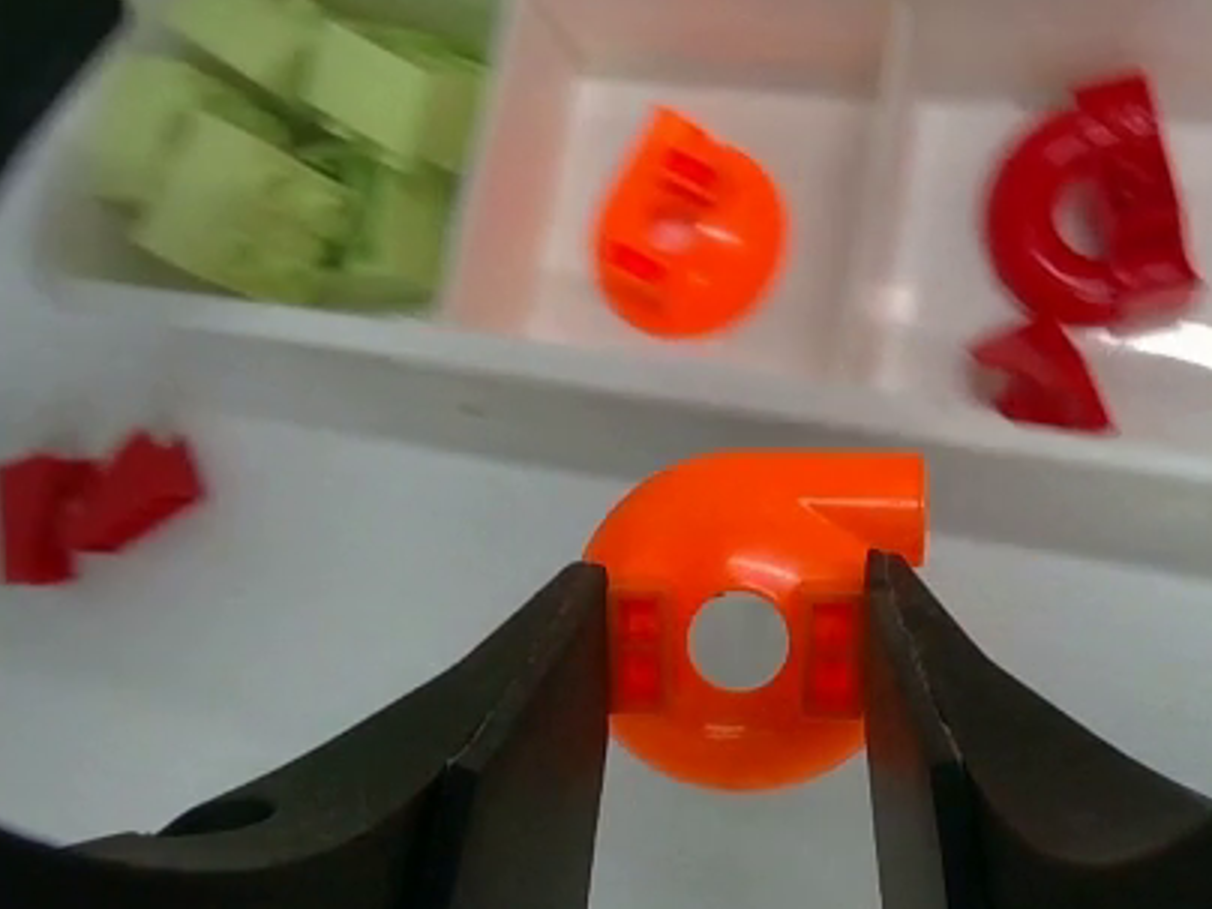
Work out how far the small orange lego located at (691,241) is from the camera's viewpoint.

10.2 inches

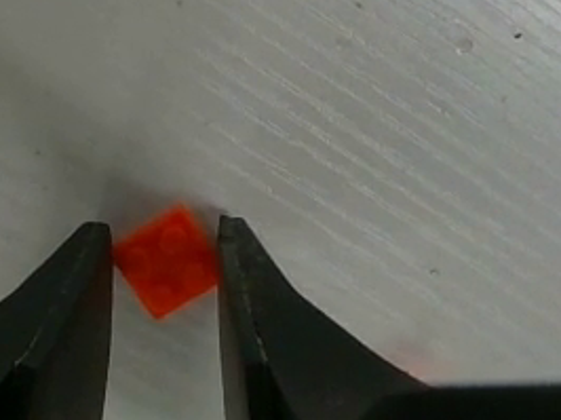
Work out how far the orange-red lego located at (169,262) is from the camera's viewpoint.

6.0 inches

